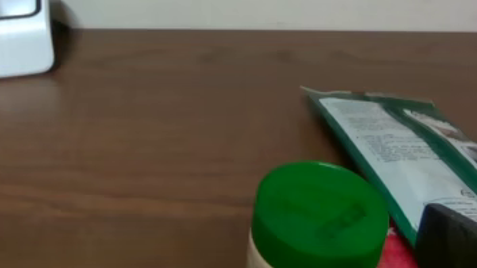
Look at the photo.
Prompt: What's the lateral misalignment of the jar at (320, 215) relative to the jaws in cm? Format: JSON Count right as positive.
Response: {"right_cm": 6}

Prompt: For alignment with the package at (429, 167), is a rightward move of the end effector required? Format: JSON
Response: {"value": true}

Prompt: How far ahead along the tool axis is the jar at (320, 215) from the TCP in cm? Format: JSON
Response: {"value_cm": 10}

